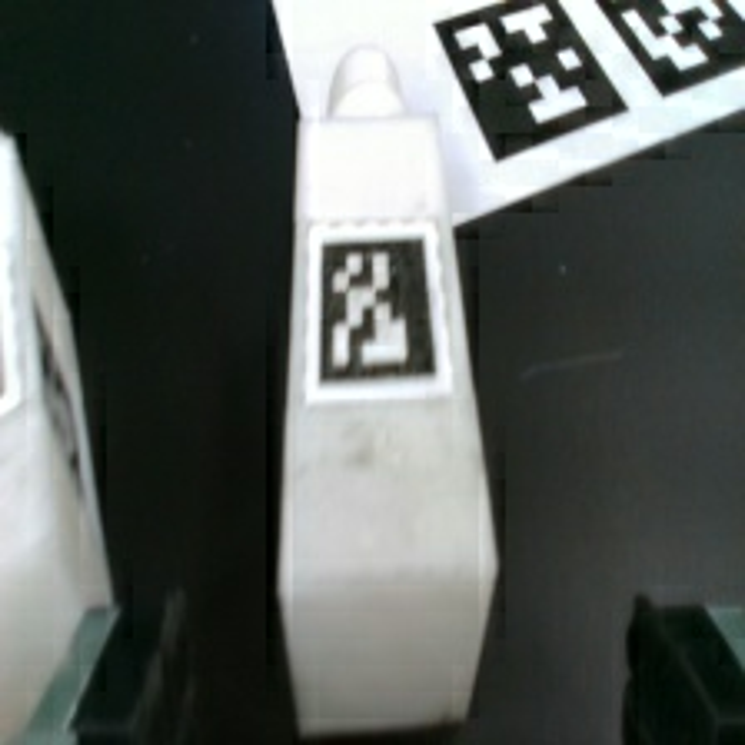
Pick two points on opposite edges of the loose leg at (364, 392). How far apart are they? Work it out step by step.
Real size ≈ 2.9 cm
Edges: (291, 392), (473, 392)
Size in the image = 473 − 291 = 182 px
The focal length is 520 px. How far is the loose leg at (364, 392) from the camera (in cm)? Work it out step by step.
Distance = focal length × real size / size in the image = 520 × 2.9 / 182 = 8.3 cm
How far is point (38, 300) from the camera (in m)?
0.097
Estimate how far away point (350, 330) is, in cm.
8.9
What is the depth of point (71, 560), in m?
0.077
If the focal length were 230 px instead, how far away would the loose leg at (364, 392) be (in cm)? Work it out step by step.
Distance = focal length × real size / size in the image = 230 × 2.9 / 182 = 3.7 cm
